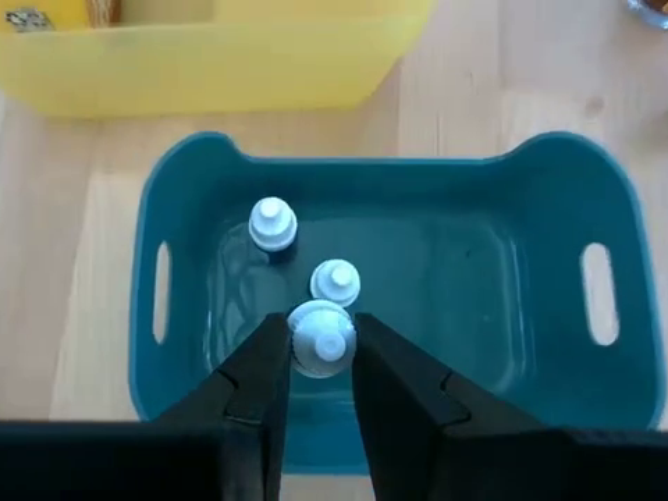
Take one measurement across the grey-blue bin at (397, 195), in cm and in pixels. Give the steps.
True size ≈ 15.6 cm
Edges: (134, 270), (652, 281)
Size in the image = √((652 - 134)² + (281 - 270)²) = 518 px
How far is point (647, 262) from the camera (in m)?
0.13
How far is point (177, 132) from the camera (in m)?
0.21
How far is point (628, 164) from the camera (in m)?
0.20
